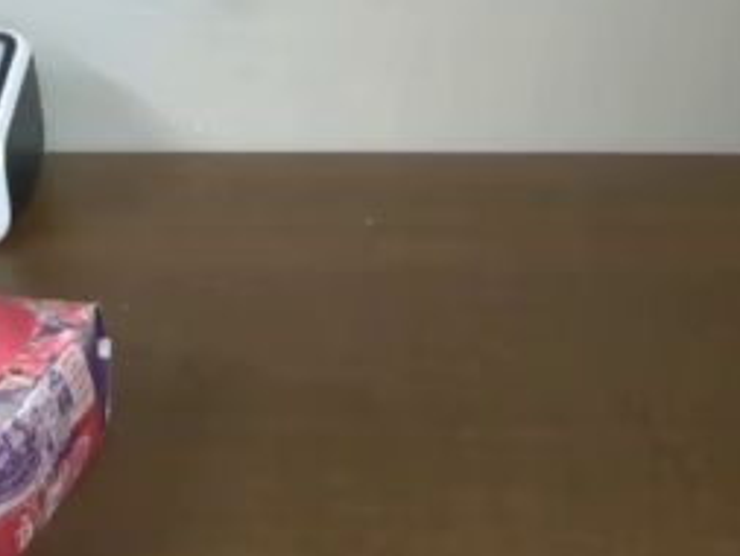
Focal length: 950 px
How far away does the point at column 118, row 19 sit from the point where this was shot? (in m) 0.591
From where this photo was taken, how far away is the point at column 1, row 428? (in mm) 300
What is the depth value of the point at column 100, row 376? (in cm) 36.1
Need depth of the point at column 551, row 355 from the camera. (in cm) 42.9
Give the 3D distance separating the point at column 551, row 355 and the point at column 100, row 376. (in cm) 19.6
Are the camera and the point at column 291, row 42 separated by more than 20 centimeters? Yep.
